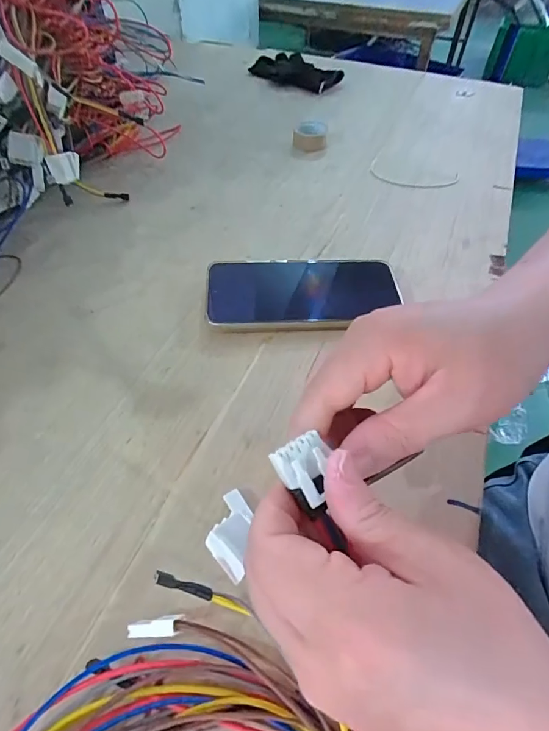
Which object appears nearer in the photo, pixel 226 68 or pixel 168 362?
pixel 168 362

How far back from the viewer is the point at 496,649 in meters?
0.115

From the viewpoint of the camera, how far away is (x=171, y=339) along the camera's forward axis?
322 millimetres

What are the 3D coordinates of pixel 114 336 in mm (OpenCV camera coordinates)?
(-127, -23, 326)

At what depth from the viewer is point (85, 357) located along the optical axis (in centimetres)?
31.3

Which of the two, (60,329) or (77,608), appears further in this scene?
(60,329)

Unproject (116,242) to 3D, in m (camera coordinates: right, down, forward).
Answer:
(-0.155, -0.122, 0.404)

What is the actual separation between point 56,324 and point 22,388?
6.6 cm

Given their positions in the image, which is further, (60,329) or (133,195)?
(133,195)

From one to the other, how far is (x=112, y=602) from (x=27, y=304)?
25.5 cm

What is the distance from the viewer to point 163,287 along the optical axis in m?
0.356

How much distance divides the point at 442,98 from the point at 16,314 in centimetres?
67.8

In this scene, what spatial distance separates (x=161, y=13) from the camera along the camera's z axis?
0.784 meters

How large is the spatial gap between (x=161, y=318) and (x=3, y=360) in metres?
0.122

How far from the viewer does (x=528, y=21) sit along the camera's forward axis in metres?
1.571

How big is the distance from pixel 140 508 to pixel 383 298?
25.5cm

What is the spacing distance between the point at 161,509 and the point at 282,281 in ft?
0.674

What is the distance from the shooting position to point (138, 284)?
0.361m

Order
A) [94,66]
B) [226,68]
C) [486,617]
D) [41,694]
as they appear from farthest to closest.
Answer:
[226,68], [94,66], [41,694], [486,617]

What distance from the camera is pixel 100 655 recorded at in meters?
0.196

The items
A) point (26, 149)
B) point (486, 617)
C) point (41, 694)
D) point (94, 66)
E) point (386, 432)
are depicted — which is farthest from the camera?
point (94, 66)

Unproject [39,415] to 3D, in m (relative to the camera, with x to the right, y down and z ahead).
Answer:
(-0.160, 0.034, 0.279)

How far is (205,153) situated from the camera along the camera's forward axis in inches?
20.40
